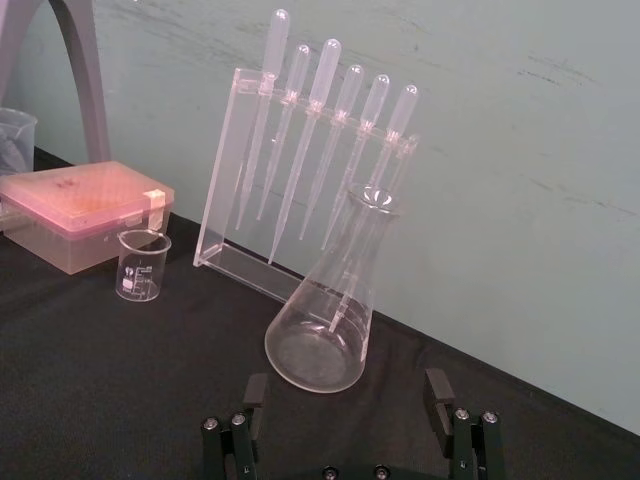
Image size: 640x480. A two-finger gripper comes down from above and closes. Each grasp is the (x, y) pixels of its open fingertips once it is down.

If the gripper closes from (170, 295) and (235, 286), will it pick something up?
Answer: No

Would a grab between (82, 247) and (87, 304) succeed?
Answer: No

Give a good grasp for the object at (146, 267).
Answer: [[101, 266], [179, 273]]

